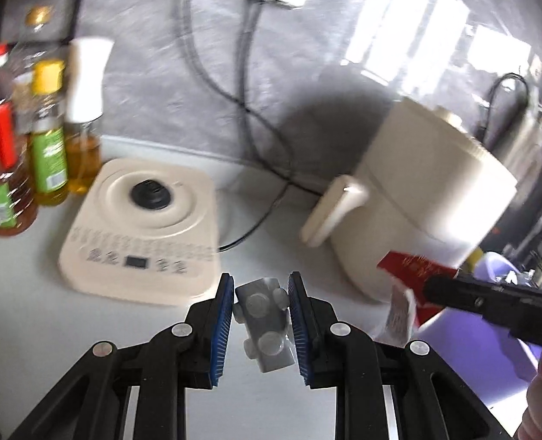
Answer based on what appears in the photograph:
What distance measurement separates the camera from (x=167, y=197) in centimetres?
31.6

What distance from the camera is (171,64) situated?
29.0 cm

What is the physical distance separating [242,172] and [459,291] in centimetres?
35.3

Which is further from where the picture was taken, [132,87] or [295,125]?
[295,125]

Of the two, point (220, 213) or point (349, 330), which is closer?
point (349, 330)

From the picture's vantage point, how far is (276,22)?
0.910ft

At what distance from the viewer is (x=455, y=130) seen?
0.22 m

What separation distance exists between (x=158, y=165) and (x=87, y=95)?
0.507ft

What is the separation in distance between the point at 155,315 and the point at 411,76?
502 millimetres

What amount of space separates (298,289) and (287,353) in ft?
0.10

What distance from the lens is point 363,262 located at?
0.34 meters

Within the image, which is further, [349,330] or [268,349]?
[268,349]

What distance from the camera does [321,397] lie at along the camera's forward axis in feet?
0.72

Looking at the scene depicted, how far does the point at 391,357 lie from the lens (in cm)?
7.2

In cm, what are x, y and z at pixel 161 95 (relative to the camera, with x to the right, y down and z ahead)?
(-15.1, -17.3, 31.6)

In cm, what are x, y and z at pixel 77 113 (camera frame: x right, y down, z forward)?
(-22.9, -12.6, 23.5)

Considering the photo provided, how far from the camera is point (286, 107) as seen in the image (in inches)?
14.45

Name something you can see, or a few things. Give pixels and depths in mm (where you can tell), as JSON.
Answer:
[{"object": "cream jug appliance", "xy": [423, 205], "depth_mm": 265}, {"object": "red wrapper", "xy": [409, 278]}, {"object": "grey blister pack", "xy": [264, 326], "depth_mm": 110}, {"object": "purple bin", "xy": [487, 347]}]
